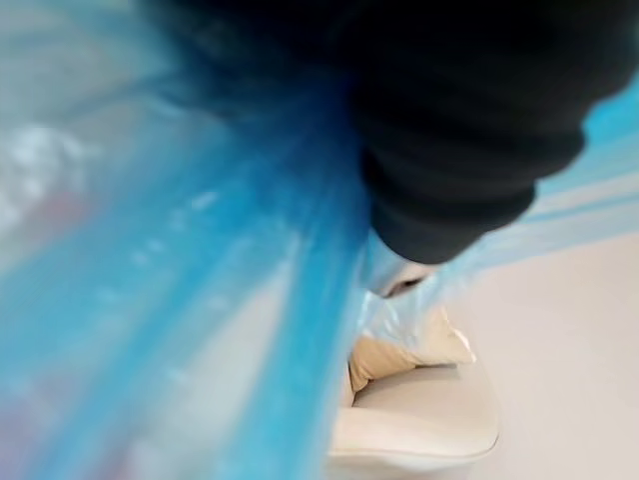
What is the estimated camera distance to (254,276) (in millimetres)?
90

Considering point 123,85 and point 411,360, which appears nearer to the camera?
point 123,85

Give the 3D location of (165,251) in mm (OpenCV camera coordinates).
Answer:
(-47, 1, 86)

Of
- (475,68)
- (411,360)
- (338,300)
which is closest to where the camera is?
(475,68)

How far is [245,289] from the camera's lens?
8.9 cm

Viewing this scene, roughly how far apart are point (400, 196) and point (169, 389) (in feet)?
0.246

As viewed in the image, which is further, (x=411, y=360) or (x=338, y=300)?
(x=411, y=360)

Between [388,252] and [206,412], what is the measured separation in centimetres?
6.6

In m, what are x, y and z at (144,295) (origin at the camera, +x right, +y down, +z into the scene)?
(-0.050, 0.013, 0.082)

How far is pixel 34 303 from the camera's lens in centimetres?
7.0

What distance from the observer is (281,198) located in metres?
0.090

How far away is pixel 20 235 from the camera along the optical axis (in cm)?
7.3

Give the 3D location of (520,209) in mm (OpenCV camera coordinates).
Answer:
(44, -9, 70)

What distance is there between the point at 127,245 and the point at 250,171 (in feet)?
0.130

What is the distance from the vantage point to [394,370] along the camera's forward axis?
797 mm

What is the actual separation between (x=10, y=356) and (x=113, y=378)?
0.067ft

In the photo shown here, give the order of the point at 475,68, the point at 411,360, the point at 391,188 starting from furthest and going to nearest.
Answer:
1. the point at 411,360
2. the point at 391,188
3. the point at 475,68

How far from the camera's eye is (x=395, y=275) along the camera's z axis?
98 millimetres

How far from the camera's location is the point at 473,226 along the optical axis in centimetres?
7.3

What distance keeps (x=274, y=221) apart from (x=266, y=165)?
1.7cm

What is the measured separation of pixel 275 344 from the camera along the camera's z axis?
0.289 ft
